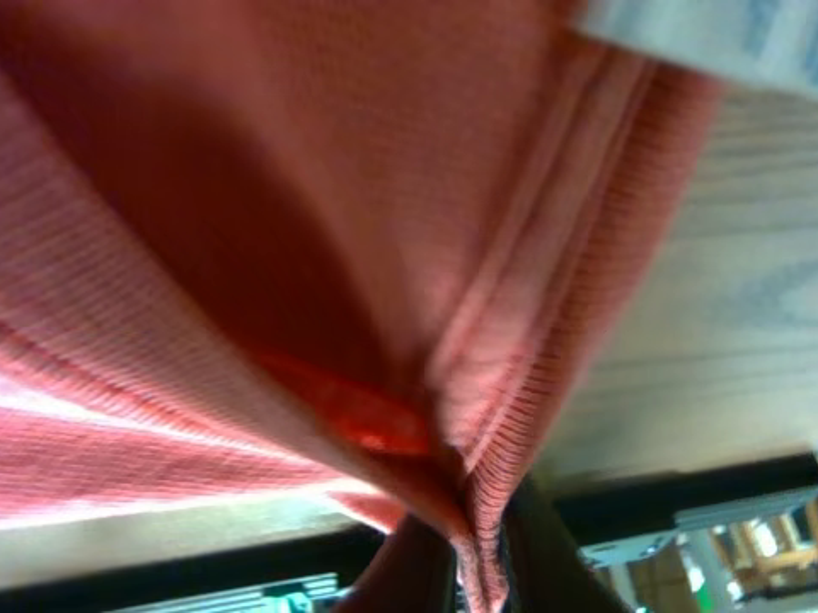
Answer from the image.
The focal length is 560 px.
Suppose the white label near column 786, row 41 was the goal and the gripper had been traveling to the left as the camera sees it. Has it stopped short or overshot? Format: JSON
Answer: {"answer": "overshot"}
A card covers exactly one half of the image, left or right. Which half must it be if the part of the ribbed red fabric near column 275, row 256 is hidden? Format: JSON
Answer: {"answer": "left"}
